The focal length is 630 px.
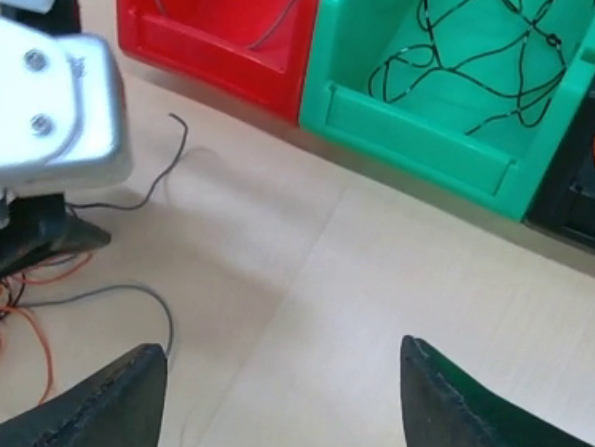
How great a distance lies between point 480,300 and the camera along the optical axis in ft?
1.009

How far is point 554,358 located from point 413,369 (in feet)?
0.633

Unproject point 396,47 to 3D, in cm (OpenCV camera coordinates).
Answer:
(5.5, -9.8, 36.0)

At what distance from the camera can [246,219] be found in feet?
1.139

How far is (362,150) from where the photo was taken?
0.316 meters

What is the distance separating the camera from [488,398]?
0.334 ft

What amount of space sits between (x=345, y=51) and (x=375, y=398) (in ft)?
0.552

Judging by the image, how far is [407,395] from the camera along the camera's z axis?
0.447 feet

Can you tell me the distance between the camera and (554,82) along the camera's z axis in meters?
0.333

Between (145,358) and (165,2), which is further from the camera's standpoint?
(165,2)

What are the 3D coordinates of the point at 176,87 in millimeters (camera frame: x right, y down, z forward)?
(-73, -81, 386)

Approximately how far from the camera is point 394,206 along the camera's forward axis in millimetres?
333

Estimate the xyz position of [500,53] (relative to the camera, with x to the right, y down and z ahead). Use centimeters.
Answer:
(11.0, -9.1, 34.7)

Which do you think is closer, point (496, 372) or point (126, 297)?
point (496, 372)

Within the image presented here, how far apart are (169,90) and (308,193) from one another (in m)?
0.112

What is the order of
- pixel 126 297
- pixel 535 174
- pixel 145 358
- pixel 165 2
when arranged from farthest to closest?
pixel 165 2
pixel 126 297
pixel 535 174
pixel 145 358

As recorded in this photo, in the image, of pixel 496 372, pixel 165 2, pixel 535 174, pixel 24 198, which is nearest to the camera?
pixel 24 198

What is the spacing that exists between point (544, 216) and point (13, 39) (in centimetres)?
22.0

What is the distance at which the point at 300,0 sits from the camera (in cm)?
29.8

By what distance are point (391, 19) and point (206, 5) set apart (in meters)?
0.120

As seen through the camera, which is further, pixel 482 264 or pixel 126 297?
pixel 126 297

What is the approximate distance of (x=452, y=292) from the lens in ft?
1.022

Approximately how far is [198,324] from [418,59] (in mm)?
188
